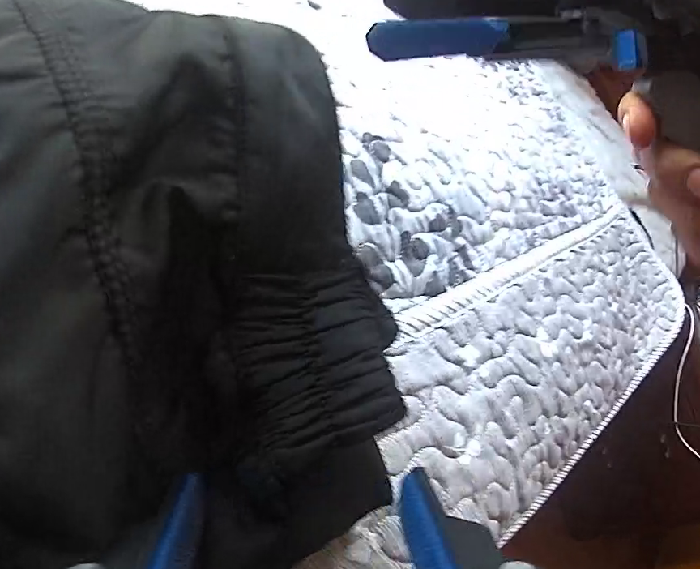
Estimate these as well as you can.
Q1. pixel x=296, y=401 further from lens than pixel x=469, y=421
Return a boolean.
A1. false

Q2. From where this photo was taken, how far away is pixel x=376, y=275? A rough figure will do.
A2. Close to 28 centimetres.

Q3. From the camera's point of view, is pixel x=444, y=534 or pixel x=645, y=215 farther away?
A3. It's pixel x=645, y=215.

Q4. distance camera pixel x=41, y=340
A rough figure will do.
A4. That's 9 centimetres.

